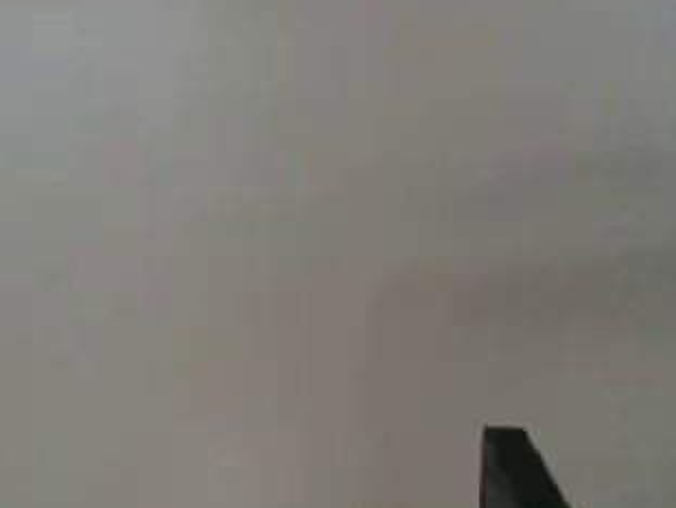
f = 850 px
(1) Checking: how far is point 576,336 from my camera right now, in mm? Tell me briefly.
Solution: It's roughly 596 mm from the lens.
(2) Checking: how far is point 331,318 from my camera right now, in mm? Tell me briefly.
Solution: It's roughly 594 mm from the lens.
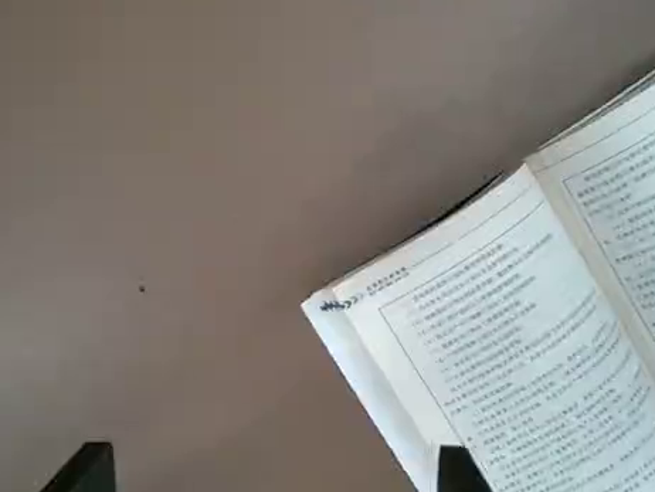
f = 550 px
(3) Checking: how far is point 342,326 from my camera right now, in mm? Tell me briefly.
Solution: It's roughly 338 mm from the lens.
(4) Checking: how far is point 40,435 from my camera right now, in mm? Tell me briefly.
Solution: It's roughly 326 mm from the lens.
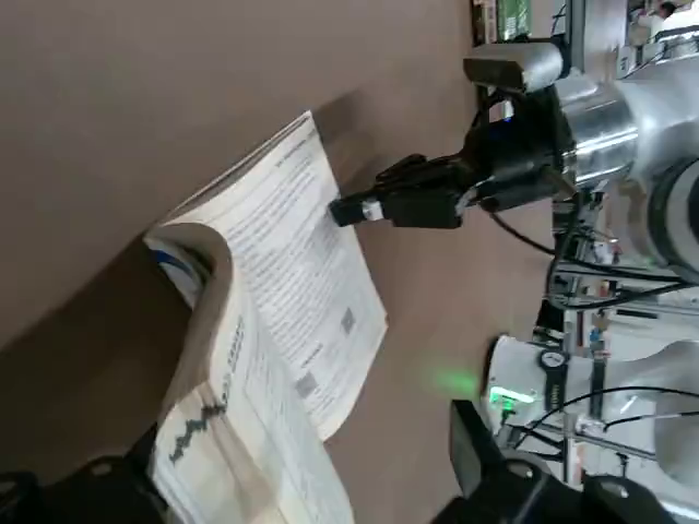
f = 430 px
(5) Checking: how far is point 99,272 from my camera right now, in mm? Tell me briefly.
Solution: It's roughly 220 mm from the lens.
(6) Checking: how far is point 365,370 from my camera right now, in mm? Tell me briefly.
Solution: It's roughly 397 mm from the lens.
